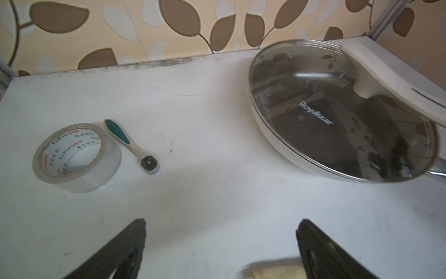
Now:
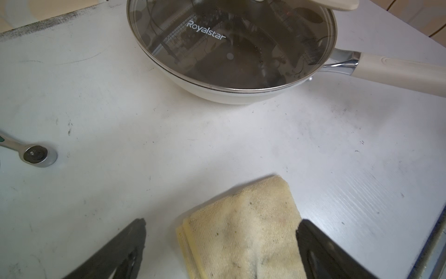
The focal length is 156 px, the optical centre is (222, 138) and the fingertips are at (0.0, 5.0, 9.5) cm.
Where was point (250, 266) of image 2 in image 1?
out of view
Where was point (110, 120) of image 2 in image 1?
[202, 151]
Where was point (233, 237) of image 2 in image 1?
out of view
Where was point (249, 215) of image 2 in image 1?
out of view
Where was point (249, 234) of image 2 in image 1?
out of view
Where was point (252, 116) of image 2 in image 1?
[326, 188]
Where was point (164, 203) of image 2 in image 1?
[234, 245]
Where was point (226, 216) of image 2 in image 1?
out of view
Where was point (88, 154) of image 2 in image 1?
[181, 174]
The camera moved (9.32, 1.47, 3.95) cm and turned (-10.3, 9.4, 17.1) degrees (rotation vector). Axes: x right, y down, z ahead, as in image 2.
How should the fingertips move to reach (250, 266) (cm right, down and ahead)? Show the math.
Match in image 1: out of view, so can't triangulate
Depth ≈ 16.7 cm
Right of the camera ≈ 3.0 cm
Down from the camera ≈ 12.9 cm
From the fingertips = (right, down, depth) - fingertips = (3.0, 12.9, 16.7) - (0.0, 5.0, 9.5) = (3.0, 7.9, 7.2) cm
Would the fingertips close on that exact spot? no
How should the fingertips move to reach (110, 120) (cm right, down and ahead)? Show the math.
Match in image 1: (202, 151)
Lens distortion: small
Corrected for the turn = (202, 151) rotated by (10.3, -9.4, -17.1) degrees = (176, 133)
Parallax in x = 176 - 110 = 66 px
Pixels from centre = 176 - 222 = -46 px
Depth = (focal length * move right - pixels from centre * move ahead) / parallax = (156 * 9.32 - (-46) * 3.95) / 66 = (1453.92 - (-181.7)) / 66 = 1635.62 / 66 = 24.8 cm
Right of the camera ≈ -17.9 cm
Down from the camera ≈ -2.7 cm
From the fingertips = (right, down, depth) - fingertips = (-17.9, -2.7, 24.8) - (0.0, 5.0, 9.5) = (-17.9, -7.7, 15.3) cm
Would the fingertips close on that exact spot? no
